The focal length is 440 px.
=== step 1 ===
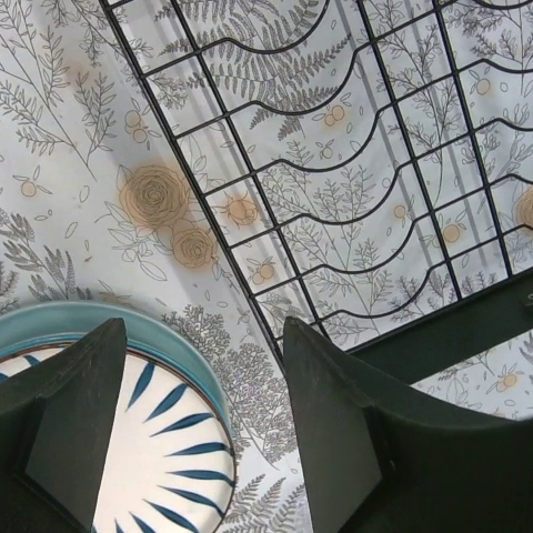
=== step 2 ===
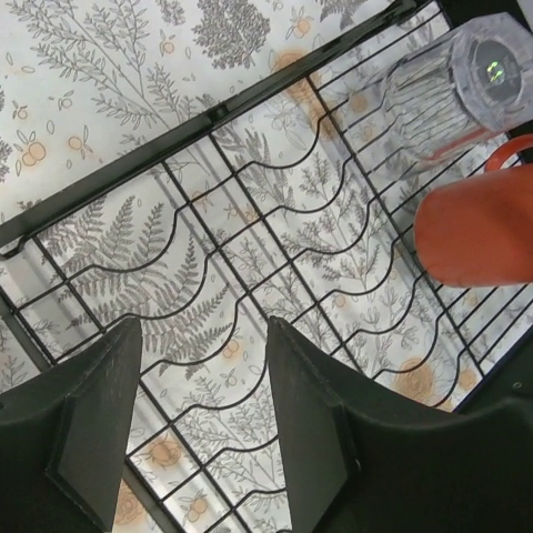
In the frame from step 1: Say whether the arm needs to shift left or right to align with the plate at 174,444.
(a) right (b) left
(b) left
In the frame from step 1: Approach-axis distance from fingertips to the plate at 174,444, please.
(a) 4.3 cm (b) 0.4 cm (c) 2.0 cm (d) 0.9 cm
(c) 2.0 cm
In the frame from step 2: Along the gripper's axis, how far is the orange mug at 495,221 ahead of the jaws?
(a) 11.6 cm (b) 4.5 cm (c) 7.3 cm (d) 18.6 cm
(a) 11.6 cm
